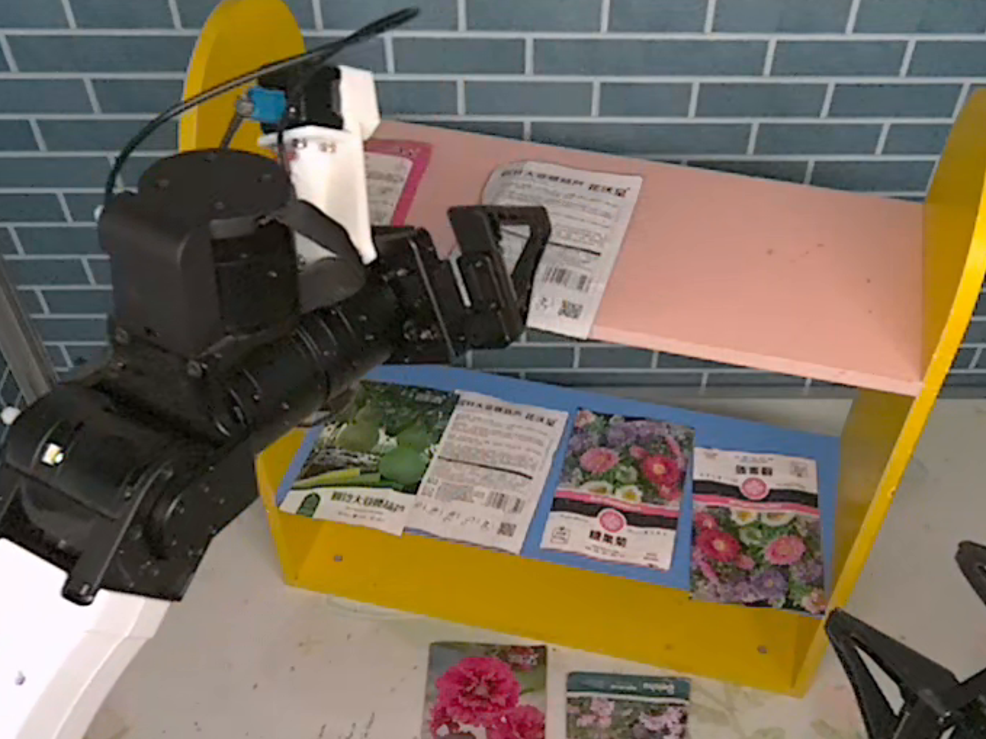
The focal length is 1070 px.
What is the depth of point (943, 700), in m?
0.47
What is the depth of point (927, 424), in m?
0.71
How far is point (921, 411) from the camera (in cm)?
69.6
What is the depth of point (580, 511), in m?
0.94
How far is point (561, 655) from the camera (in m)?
1.02
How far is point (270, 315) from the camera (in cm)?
42.5
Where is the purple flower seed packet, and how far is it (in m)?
(626, 736), 0.953 m
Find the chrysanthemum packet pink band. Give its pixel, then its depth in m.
(620, 484), 0.963 m
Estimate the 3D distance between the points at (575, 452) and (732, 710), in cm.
27.8
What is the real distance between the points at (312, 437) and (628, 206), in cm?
37.8
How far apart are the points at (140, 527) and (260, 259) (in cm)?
11.0
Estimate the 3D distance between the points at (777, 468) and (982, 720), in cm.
50.9
